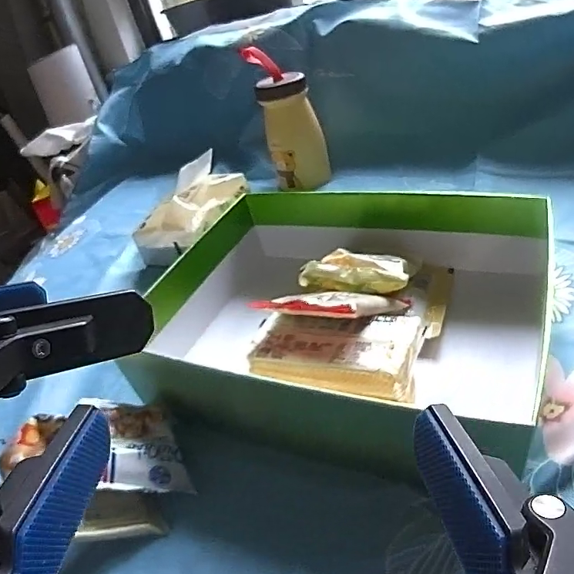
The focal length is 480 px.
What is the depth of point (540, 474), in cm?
21.0
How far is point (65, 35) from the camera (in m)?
1.229
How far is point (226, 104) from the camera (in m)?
0.708
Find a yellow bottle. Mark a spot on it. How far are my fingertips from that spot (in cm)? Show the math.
Where the fingertips would meet: at (266, 414), depth: about 12.9 cm
Yellow bottle: at (295, 136), depth: about 53.9 cm
Ahead = object depth - fingertip depth = 53.9 - 12.9 = 41.0 cm
Right of the fingertips: about 3.7 cm
Down from the fingertips: about -20.8 cm
Straight-line distance = sqrt(ahead^2 + right^2 + down^2) = sqrt(41.0^2 + 3.7^2 + (-20.8)^2) = 46.1 cm
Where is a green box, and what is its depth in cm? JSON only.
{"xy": [488, 359], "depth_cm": 29.2}
